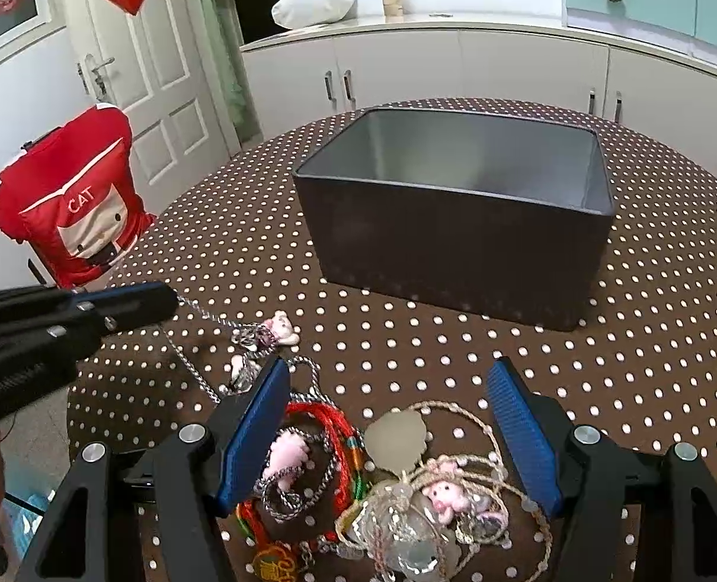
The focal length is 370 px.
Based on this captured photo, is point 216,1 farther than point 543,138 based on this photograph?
Yes

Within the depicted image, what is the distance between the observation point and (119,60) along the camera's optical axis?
1.191 metres

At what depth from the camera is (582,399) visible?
5.03 inches

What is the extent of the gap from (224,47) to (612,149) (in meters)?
2.345

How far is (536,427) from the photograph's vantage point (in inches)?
2.98

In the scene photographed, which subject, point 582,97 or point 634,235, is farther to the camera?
point 582,97

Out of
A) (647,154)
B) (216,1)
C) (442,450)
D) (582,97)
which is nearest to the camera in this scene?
(442,450)

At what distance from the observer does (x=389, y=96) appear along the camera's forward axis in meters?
0.936

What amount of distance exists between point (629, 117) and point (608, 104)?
0.207 feet

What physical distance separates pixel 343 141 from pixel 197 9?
2237 mm

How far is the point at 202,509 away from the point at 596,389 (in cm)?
15.0

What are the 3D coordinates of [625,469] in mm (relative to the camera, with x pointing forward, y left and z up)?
(55, -54, -39)

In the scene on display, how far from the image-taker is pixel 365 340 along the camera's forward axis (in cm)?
17.3

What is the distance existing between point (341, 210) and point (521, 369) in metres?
0.108

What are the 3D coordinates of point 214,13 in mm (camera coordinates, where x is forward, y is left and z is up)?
(1618, 919, 1646)

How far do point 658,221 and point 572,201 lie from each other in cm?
7.9

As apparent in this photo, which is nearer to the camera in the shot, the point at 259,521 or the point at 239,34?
the point at 259,521

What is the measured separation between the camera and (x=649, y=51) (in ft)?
1.612

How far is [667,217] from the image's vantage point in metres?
0.190

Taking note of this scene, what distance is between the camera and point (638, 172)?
0.767 ft

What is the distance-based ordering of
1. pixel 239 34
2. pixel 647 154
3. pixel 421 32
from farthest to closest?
1. pixel 239 34
2. pixel 421 32
3. pixel 647 154

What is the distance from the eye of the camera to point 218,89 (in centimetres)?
188.9

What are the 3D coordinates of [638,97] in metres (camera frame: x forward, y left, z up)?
(0.584, -0.656, 0.452)
